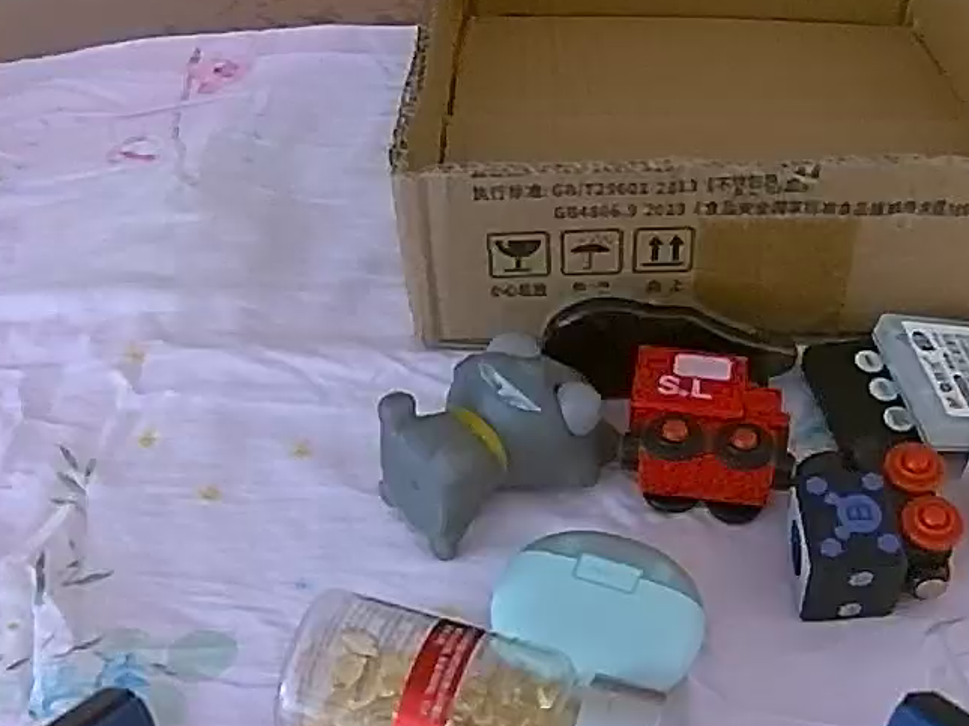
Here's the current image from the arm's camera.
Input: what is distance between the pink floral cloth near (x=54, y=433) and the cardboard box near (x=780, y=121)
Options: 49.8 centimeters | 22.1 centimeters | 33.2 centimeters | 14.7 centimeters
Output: 33.2 centimeters
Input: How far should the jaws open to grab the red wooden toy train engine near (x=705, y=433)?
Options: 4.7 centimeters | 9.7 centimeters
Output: 4.7 centimeters
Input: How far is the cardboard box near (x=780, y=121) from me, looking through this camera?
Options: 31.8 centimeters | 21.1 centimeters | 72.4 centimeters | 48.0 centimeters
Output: 48.0 centimeters
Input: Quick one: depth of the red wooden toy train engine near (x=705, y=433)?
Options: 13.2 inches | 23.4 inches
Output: 13.2 inches
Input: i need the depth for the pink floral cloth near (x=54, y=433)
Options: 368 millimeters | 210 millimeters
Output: 368 millimeters
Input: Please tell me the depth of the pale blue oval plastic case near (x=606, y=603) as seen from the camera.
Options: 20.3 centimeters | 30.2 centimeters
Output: 30.2 centimeters
